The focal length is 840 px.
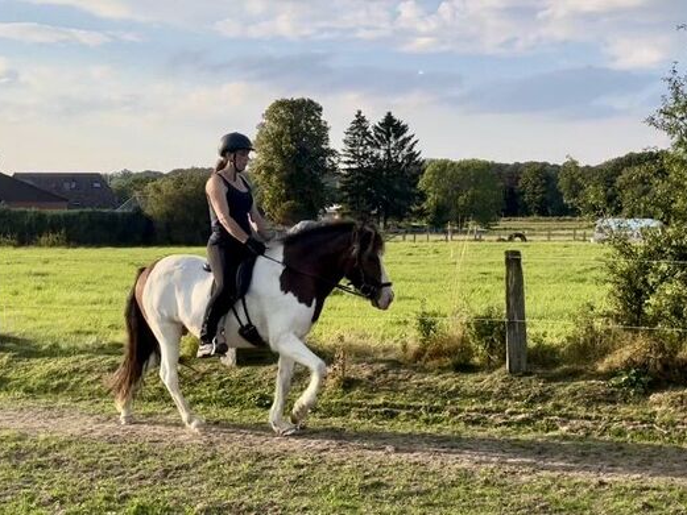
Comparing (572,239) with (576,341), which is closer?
(576,341)

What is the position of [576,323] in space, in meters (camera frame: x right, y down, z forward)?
(2.74, 0.77, 9.83)

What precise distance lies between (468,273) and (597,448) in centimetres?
1743

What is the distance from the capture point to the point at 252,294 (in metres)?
7.91

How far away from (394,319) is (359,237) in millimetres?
7253

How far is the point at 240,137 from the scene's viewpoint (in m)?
7.91

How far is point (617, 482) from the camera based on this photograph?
6188mm

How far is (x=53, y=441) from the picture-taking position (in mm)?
7670

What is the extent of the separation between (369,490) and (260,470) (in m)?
0.99

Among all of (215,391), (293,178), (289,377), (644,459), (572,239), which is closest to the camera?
(644,459)

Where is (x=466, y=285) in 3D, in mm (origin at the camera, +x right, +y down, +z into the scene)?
(3015, 681, 20664)

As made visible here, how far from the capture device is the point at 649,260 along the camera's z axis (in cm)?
914

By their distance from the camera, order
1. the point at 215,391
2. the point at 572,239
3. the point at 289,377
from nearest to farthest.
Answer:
the point at 289,377 < the point at 215,391 < the point at 572,239

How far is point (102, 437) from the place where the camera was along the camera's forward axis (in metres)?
7.89

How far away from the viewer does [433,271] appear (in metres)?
27.7

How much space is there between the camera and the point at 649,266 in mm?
9147

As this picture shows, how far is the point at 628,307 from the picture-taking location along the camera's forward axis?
9416mm

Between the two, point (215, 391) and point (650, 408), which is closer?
point (650, 408)

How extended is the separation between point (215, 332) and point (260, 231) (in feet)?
3.57

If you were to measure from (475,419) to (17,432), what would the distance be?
14.6 ft

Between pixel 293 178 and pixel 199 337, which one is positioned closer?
pixel 199 337

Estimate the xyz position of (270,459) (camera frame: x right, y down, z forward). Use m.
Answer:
(-0.60, 1.67, 6.98)

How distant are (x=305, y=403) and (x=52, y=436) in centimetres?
241
